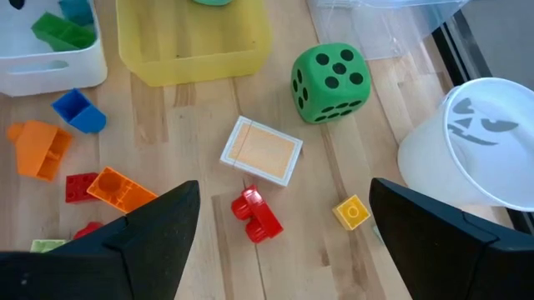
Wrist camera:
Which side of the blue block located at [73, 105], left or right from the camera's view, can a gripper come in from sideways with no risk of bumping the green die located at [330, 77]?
left
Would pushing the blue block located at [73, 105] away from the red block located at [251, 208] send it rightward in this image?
no
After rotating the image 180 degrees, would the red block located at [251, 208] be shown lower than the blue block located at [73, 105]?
no
